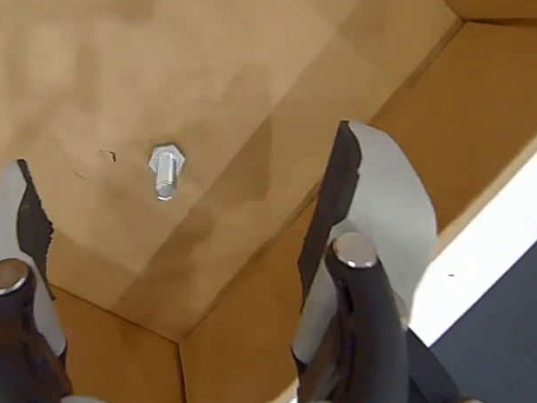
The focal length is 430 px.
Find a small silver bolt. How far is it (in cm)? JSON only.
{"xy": [165, 170], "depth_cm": 17.0}
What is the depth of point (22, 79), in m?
0.158
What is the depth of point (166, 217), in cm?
18.7
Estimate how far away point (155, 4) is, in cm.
15.4
